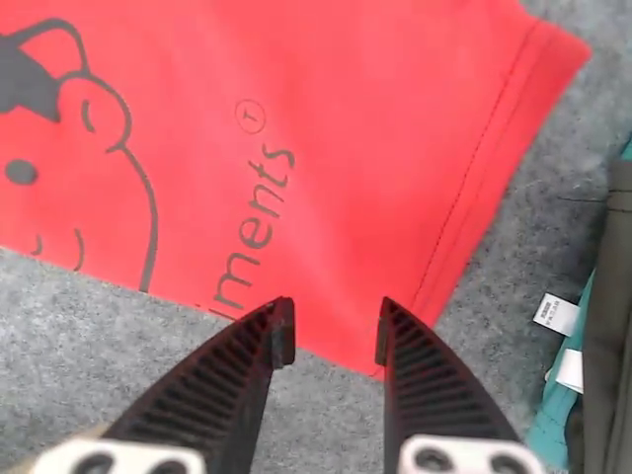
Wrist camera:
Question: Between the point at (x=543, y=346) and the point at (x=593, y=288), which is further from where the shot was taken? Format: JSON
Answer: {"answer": "point at (x=543, y=346)"}

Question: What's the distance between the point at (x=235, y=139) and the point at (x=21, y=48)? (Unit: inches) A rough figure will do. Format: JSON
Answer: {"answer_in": 3}

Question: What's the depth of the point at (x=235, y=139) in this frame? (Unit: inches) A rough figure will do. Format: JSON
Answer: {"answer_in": 6}

